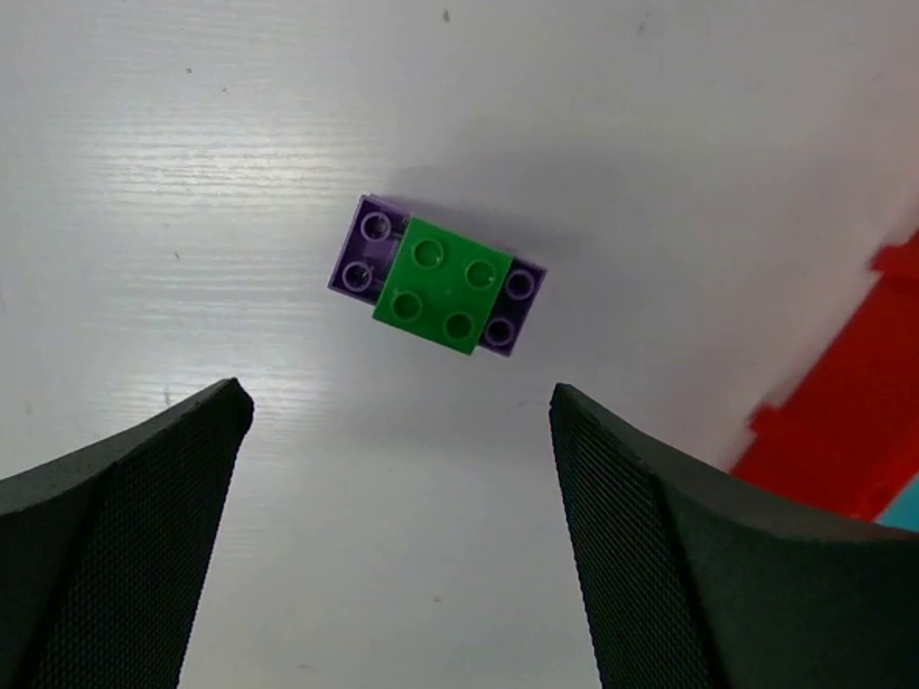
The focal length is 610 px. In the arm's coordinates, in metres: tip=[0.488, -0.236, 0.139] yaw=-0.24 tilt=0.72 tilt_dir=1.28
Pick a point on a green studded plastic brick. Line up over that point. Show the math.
Green studded plastic brick: pixel (443, 280)
Spot straight below the gripper: (397, 313)
Offset right in the picture: about 0.014 m
Offset up in the picture: about 0.024 m
Picture right, in the arm's axes = (cos(yaw), sin(yaw)) = (cos(-0.24), sin(-0.24)) = (0.971, -0.238)
Picture up, in the arm's axes = (-sin(yaw), cos(yaw)) = (0.238, 0.971)
Move = offset right * picture right + offset up * picture up = 0.014 * (0.971, -0.238) + 0.024 * (0.238, 0.971) = (0.019, 0.020) m
New position = tip + move = (0.488, -0.236) + (0.019, 0.020) = (0.507, -0.216) m
Distance to move = sqrt(0.019^2 + 0.020^2) = 0.028 m
Lined up before moving (within 0.02 m)? 0.028 >= 0.02, so no
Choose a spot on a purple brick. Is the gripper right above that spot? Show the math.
Purple brick: pixel (375, 237)
Spot straight below the gripper: (397, 313)
Offset right in the picture: about -0.006 m
Offset up in the picture: about 0.037 m
Picture right, in the arm's axes = (cos(yaw), sin(yaw)) = (cos(-0.24), sin(-0.24)) = (0.971, -0.238)
Picture up, in the arm's axes = (-sin(yaw), cos(yaw)) = (0.238, 0.971)
Move = offset right * picture right + offset up * picture up = -0.006 * (0.971, -0.238) + 0.037 * (0.238, 0.971) = (0.003, 0.037) m
New position = tip + move = (0.488, -0.236) + (0.003, 0.037) = (0.491, -0.199) m
Distance to move = sqrt(0.003^2 + 0.037^2) = 0.037 m
Lined up (within 0.02 m)? 0.037 >= 0.02, so no
